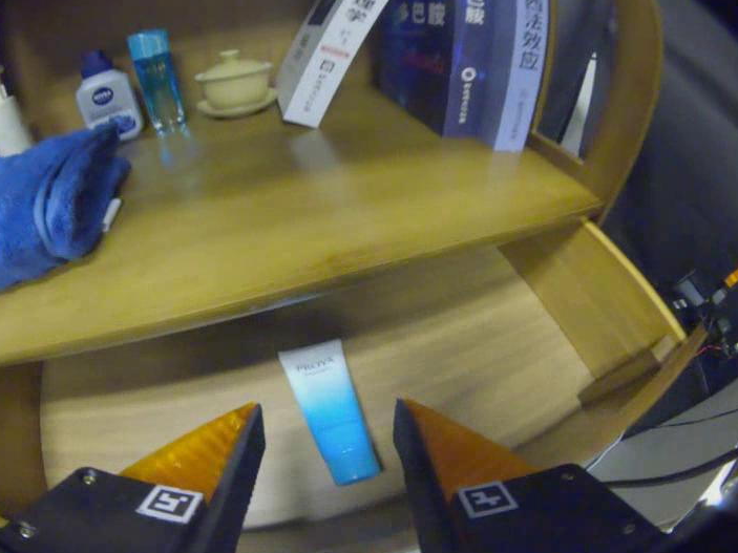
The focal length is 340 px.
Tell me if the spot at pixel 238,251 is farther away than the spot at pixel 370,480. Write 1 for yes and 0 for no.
0
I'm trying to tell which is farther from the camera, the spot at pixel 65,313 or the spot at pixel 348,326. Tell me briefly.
It would be the spot at pixel 348,326.
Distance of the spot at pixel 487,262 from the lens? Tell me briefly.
The spot at pixel 487,262 sits about 32.4 centimeters away.
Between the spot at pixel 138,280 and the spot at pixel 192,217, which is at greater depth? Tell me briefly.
The spot at pixel 192,217 is the farther one.
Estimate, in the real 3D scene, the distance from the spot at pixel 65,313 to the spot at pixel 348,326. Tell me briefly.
~20.5 centimeters
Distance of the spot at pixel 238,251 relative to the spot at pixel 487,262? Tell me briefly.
Straight line: 24.1 centimeters.
